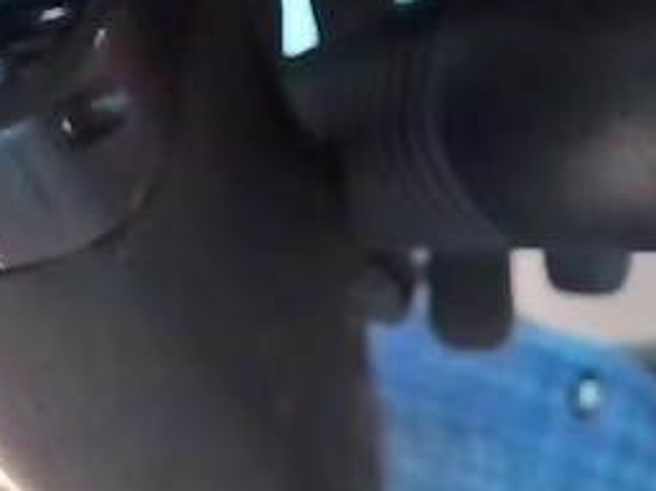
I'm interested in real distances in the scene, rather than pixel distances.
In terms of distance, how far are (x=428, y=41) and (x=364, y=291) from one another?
3.0cm

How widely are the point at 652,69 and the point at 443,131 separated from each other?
0.020 metres

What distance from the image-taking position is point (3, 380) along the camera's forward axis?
0.070 meters

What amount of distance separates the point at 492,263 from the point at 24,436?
0.254 feet

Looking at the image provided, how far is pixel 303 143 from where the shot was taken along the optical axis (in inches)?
2.98

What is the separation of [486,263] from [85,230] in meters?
0.081

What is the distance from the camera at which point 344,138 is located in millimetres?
80

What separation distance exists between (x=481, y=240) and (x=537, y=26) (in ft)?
0.077

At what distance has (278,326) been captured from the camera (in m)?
0.074

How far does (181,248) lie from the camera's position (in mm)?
64

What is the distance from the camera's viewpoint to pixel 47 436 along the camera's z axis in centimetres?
7.4

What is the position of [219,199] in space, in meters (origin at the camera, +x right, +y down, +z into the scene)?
(-0.009, -0.004, 0.065)

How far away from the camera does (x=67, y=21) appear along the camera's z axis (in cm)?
5.8

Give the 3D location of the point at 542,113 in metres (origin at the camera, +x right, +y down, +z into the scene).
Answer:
(0.020, -0.012, 0.069)

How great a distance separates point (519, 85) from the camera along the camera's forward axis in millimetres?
69

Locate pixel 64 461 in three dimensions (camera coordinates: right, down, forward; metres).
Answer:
(-0.025, 0.020, 0.076)

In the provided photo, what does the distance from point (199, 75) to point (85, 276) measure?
1.8cm

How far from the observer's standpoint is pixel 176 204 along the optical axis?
0.202 ft
